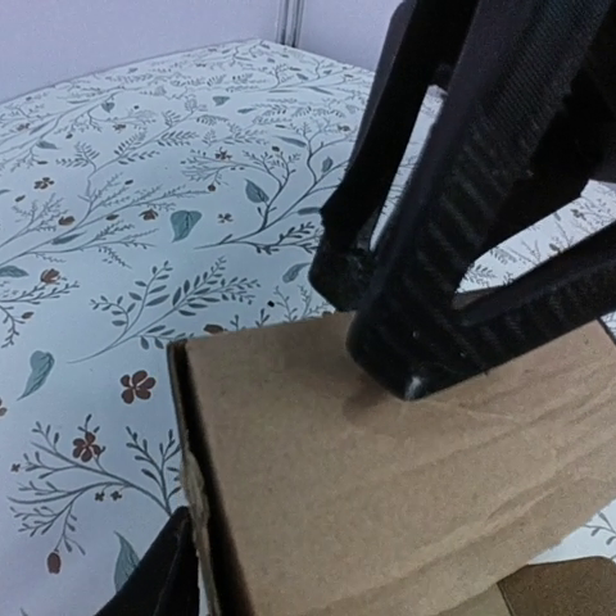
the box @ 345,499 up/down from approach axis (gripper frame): Up 3.2 centimetres.
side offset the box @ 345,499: Right 1.3 centimetres.
